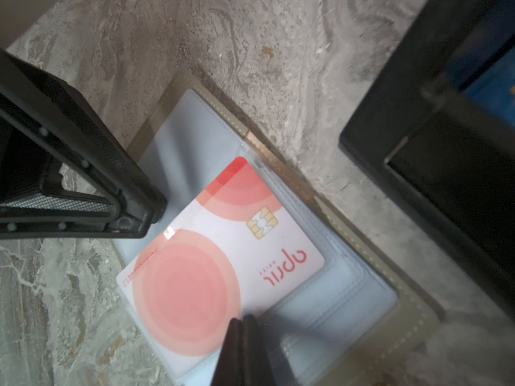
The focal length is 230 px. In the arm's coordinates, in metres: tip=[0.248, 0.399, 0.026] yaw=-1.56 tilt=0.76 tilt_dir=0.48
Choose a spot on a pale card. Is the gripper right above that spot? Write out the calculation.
Pale card: at (211, 282)
Spot straight below the gripper: (247, 321)
Error right in the image ≈ -0.012 m
Error up in the image ≈ 0.018 m
Image right, in the arm's axes = (cos(yaw), sin(yaw)) = (cos(-1.56), sin(-1.56)) = (0.011, -1.000)
Image up, in the arm's axes = (-sin(yaw), cos(yaw)) = (1.000, 0.011)
Move = error right × image right + error up × image up = -0.012 × (0.011, -1.000) + 0.018 × (1.000, 0.011) = (0.018, 0.012) m
New position = tip + move = (0.248, 0.399) + (0.018, 0.012) = (0.266, 0.411) m
Distance to move = √(0.018² + 0.012²) = 0.022 m
Lined up (within 0.02 m)? 0.022 ≥ 0.02, so no
